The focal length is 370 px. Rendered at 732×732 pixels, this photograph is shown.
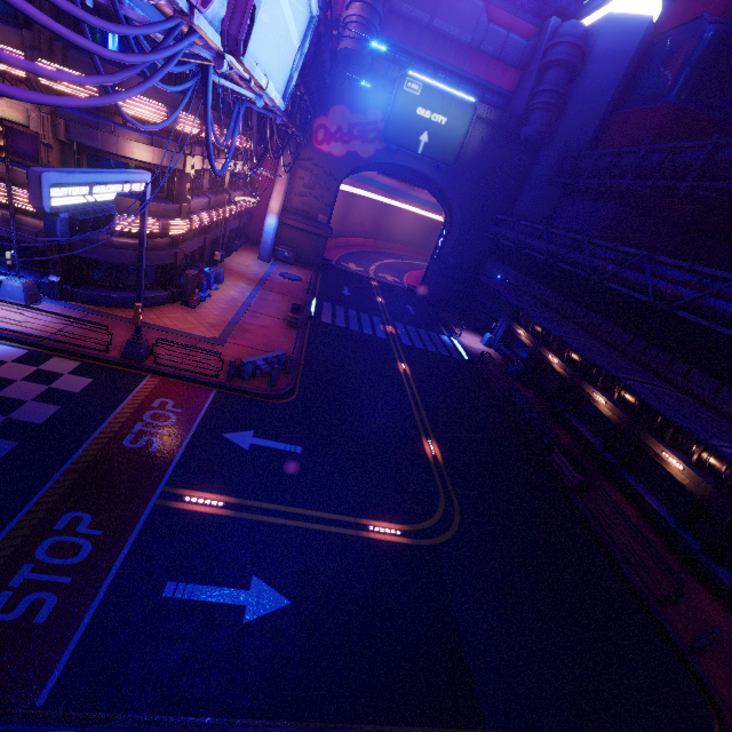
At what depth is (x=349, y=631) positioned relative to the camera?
8859 mm

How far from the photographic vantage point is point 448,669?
882 centimetres

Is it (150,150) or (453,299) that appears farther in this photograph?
(453,299)

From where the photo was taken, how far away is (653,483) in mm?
17672

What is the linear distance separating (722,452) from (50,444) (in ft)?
65.5

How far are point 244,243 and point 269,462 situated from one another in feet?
102

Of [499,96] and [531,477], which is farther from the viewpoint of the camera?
[499,96]

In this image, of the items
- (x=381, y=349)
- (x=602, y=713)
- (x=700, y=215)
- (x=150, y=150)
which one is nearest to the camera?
(x=602, y=713)

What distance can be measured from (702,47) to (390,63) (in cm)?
2230

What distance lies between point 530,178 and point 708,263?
16.6 metres

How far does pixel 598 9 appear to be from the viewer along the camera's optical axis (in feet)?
107

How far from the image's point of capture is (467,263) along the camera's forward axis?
40.0 meters

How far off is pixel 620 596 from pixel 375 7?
38178 mm

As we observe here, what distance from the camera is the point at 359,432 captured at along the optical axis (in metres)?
16.0

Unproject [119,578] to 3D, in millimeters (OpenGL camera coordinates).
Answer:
(-5608, -4828, -8328)

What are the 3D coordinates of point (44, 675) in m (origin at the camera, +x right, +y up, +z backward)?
(-5.82, -5.60, -6.62)

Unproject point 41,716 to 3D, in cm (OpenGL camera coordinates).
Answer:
(-549, -593, -619)

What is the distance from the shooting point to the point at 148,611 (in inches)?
313

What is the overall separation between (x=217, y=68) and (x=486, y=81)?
3552cm

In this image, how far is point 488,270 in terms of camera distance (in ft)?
123

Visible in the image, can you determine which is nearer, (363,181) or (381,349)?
(381,349)

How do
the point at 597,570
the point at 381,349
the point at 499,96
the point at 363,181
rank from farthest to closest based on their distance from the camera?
the point at 363,181
the point at 499,96
the point at 381,349
the point at 597,570

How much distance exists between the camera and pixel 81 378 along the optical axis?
44.6 ft
